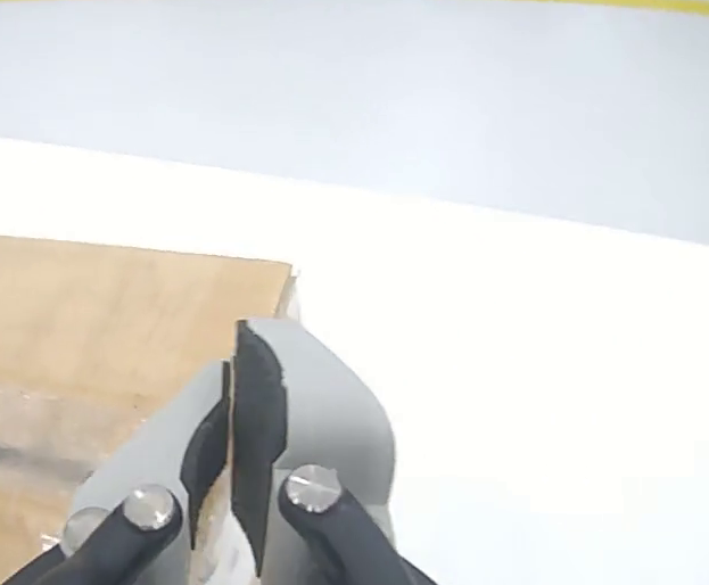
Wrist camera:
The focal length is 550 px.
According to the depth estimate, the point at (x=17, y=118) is 1.81 m from the camera.
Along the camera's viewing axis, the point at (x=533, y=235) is 0.49 m out.
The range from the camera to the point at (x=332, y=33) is 1.96 m.
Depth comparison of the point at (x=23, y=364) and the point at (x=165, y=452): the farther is the point at (x=23, y=364).
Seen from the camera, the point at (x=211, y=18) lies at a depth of 2.11 m.
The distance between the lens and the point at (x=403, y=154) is 1.54 m.
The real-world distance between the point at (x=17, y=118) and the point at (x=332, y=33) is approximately 1.14 m.
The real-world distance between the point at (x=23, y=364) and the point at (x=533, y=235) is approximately 0.40 m.
